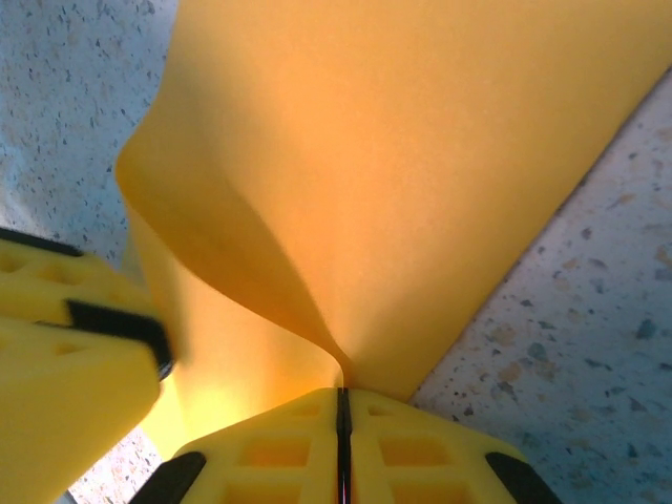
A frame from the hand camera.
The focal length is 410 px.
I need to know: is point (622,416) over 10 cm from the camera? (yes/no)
no
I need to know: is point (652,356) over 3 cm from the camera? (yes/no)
yes
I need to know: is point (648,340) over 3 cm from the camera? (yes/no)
yes
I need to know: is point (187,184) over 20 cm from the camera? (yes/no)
no
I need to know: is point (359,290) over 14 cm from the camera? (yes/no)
no
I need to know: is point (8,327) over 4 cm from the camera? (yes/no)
yes
